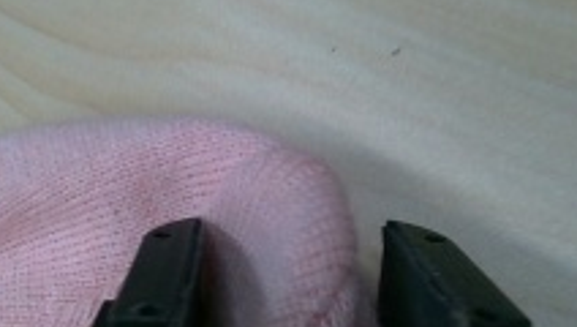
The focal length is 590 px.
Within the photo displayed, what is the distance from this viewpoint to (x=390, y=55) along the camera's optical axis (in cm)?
13.2

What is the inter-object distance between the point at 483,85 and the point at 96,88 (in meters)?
0.09

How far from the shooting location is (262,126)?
0.13 m

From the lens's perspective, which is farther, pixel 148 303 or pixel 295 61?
pixel 295 61

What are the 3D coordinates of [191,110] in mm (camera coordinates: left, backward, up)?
(23, -141, 12)

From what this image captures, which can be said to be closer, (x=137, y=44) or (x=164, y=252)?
(x=164, y=252)

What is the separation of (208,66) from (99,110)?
0.03m

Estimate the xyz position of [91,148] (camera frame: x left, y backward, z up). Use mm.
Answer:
(41, -119, 3)

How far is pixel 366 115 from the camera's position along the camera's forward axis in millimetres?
128

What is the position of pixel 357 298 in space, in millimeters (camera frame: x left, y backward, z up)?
(-10, -88, -20)

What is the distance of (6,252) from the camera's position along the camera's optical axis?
11.9 cm

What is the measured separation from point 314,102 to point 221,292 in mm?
56

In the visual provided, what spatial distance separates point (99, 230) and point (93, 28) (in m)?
0.07

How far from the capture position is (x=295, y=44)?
0.14m

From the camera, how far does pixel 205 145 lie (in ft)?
0.36

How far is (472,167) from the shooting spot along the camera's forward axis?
0.12m

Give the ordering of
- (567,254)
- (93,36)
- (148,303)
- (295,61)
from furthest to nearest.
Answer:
1. (93,36)
2. (295,61)
3. (567,254)
4. (148,303)

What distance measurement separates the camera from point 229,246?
3.74 inches

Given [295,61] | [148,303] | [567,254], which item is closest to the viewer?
[148,303]

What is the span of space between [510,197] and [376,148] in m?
0.03

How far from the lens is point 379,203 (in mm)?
121

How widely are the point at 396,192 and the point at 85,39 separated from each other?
94 millimetres

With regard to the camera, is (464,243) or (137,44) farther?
(137,44)
